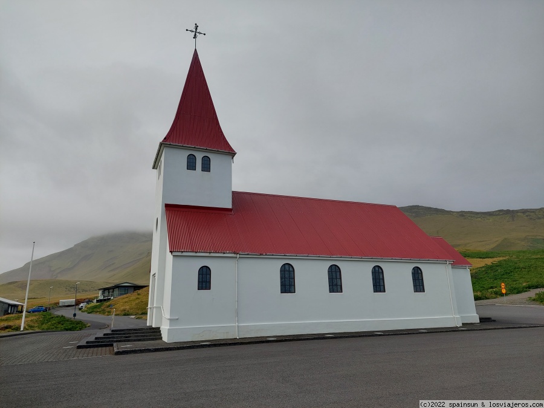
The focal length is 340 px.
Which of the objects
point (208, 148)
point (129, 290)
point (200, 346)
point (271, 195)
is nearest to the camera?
point (200, 346)

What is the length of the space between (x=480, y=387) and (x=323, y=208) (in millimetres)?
15894

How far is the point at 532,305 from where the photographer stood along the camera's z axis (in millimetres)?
30766

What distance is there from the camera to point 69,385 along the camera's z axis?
7.65 meters

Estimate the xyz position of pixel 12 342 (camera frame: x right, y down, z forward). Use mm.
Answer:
(-12867, 6860, 16969)

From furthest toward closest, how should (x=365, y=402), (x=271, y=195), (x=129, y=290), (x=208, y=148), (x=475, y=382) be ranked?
(x=129, y=290)
(x=271, y=195)
(x=208, y=148)
(x=475, y=382)
(x=365, y=402)

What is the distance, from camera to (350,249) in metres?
18.8

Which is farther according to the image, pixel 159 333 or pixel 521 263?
pixel 521 263

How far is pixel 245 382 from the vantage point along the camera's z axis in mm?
7590

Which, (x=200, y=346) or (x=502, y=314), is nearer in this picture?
(x=200, y=346)

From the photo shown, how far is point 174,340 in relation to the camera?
14.2 metres

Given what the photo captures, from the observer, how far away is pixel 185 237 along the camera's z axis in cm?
1574

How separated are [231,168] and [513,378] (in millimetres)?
14861

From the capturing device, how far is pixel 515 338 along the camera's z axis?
46.2 feet

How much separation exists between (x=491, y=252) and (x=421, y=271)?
52846 millimetres

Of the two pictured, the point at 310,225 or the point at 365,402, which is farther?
the point at 310,225

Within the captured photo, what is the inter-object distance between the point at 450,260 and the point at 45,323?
31.6 meters

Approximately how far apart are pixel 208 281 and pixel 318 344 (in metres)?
5.39

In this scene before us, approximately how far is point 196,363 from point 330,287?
9.27 metres

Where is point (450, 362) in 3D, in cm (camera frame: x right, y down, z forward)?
(498, 443, 957)

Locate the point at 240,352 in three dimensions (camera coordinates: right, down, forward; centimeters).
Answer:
(-108, 516, 1193)

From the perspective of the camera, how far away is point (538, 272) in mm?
41406

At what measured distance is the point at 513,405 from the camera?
19.3 ft
